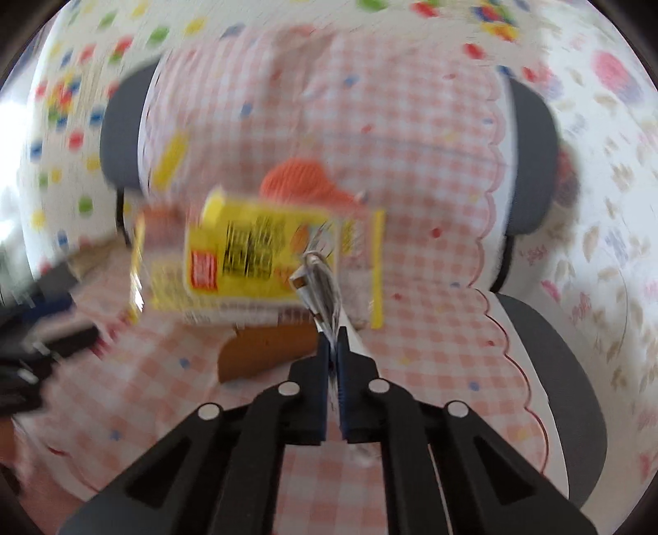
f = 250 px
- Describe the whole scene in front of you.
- My black gripper is holding a thin, crumpled silvery strip above a chair draped in a pink and white checked cloth. On the cloth are a yellow and clear plastic package, an orange object and a flat brown item. Fabrics with colourful dots and with a floral print are behind and beside the chair, and another black gripper-like device is partly visible at the left.
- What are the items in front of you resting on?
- They are on a grey chair covered with a pink and white checked cloth.
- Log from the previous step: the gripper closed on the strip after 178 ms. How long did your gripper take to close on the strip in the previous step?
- 178 ms
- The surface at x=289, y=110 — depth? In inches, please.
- 10.3 inches
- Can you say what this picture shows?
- It shows a black gripper pinching a crumpled silvery strip over a cloth-covered chair with a yellow package and a few other items on it.
